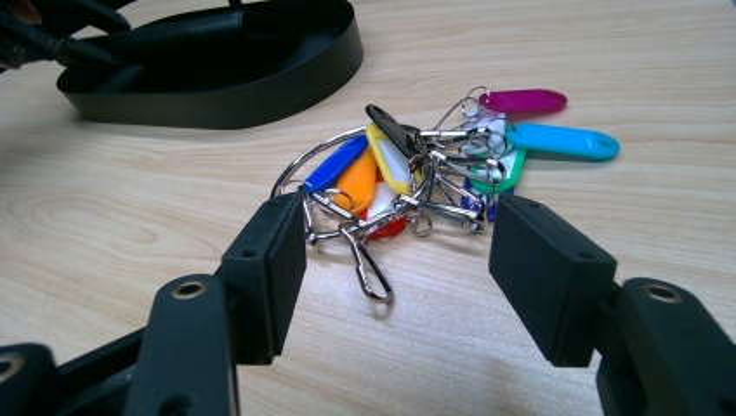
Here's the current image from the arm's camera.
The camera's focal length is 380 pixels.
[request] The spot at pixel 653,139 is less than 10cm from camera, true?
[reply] No.
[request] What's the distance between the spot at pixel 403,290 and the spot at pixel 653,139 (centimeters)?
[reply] Around 13.3cm, point to point.
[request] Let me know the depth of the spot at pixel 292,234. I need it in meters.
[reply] Around 0.090m.
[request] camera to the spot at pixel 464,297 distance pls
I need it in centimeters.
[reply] That's 13.6cm.
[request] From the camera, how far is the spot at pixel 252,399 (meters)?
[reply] I'd say 0.128m.
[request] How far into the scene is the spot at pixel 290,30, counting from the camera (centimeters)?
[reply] It's 35.0cm away.
